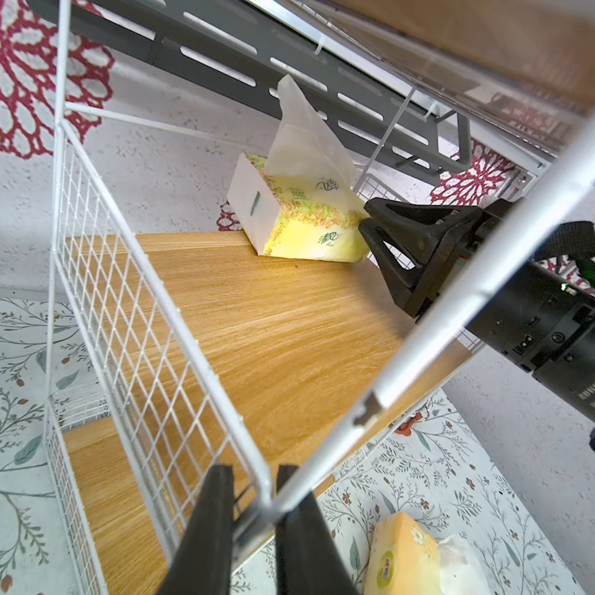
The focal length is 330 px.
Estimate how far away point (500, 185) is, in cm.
66.5
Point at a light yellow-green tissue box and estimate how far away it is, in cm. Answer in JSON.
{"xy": [298, 215], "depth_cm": 24.3}
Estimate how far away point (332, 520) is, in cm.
40.6
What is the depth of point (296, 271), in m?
0.261
